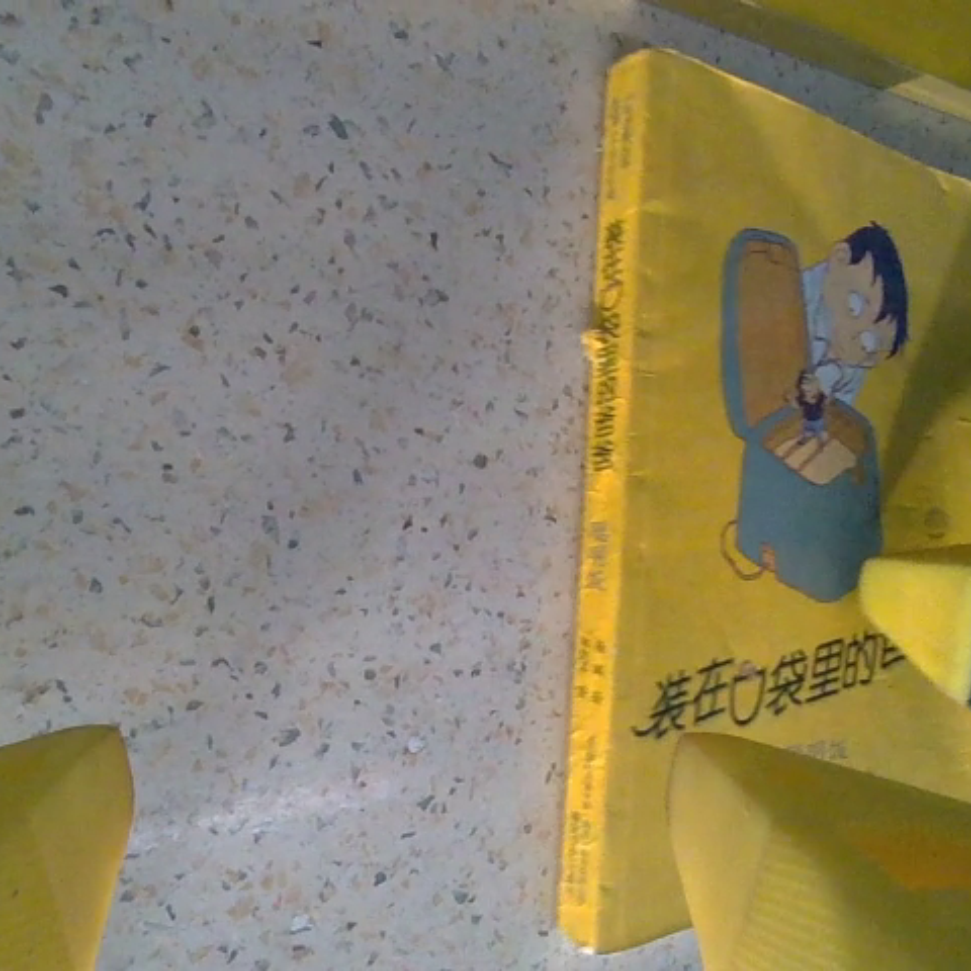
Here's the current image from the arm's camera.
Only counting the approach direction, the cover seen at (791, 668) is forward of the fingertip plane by 9.9 cm.
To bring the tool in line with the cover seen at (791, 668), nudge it right.
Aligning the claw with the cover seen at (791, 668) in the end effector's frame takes 10.5 cm to the right and 6.6 cm down.
